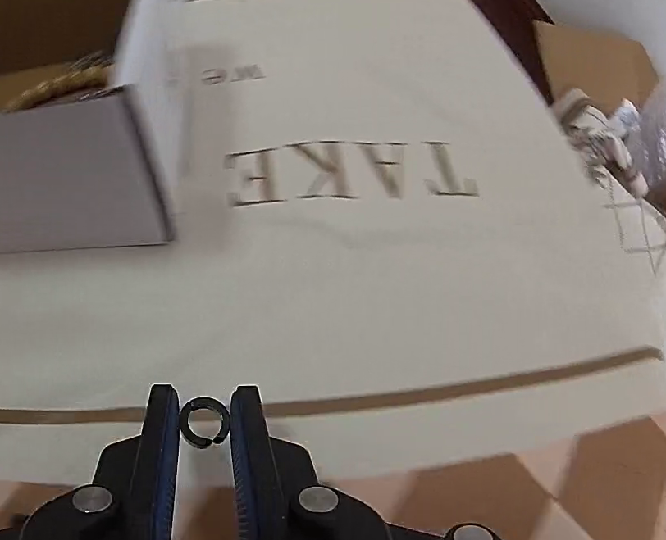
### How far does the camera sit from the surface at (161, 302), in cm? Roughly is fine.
~16 cm.

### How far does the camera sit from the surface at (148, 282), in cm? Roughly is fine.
~16 cm.

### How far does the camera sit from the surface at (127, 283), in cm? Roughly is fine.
~16 cm.

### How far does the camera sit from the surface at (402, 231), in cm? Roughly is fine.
~18 cm.

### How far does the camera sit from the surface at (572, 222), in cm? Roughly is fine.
~20 cm.

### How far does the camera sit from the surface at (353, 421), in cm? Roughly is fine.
~15 cm.

